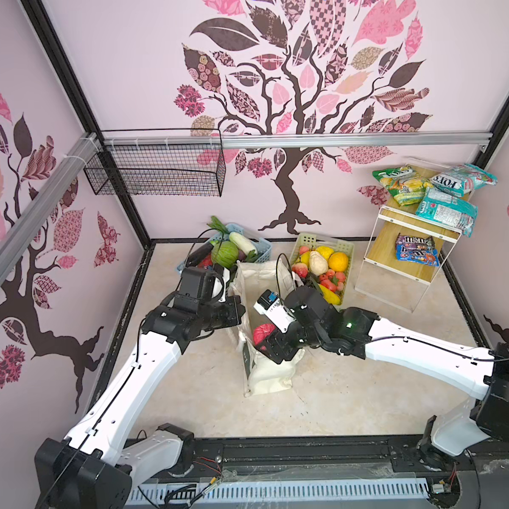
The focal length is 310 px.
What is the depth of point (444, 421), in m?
0.612
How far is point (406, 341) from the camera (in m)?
0.497
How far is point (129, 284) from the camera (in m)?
1.157
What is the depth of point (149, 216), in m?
1.295
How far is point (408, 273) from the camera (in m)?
0.924
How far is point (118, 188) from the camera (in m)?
1.037
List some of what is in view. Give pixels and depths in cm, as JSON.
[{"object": "green yellow snack bag", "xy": [405, 185], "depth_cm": 86.1}, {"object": "teal white snack bag", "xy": [462, 180], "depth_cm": 83.5}, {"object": "white daikon radish", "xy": [246, 245], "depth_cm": 115.3}, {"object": "white wooden shelf rack", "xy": [422, 218], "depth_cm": 78.2}]
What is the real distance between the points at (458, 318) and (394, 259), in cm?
31.6
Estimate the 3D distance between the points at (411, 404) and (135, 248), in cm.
108.9
